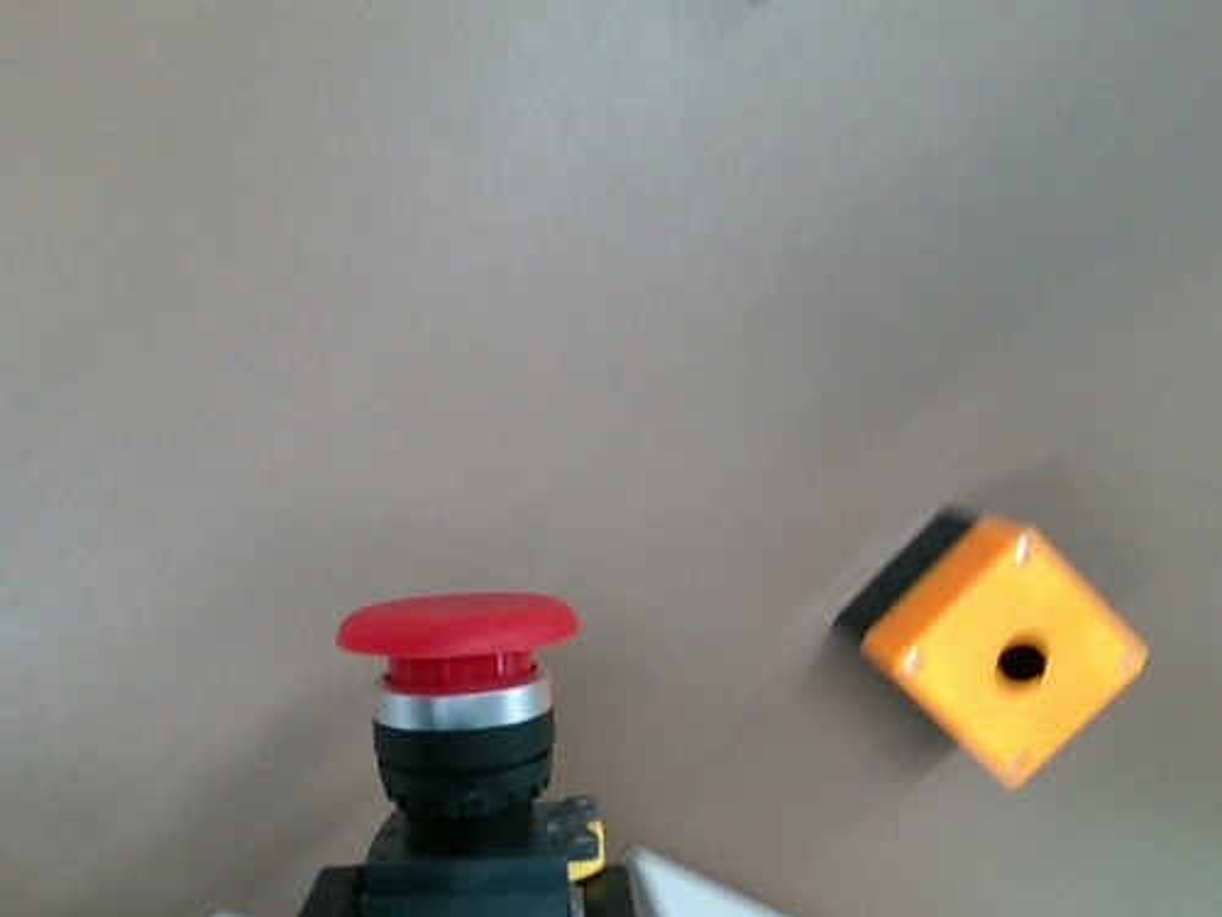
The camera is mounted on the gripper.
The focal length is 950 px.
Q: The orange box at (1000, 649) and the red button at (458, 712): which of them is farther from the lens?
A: That would be the orange box.
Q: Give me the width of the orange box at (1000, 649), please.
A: 10.0 cm wide.
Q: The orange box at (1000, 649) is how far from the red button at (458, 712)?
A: It comes to 28.6 cm.
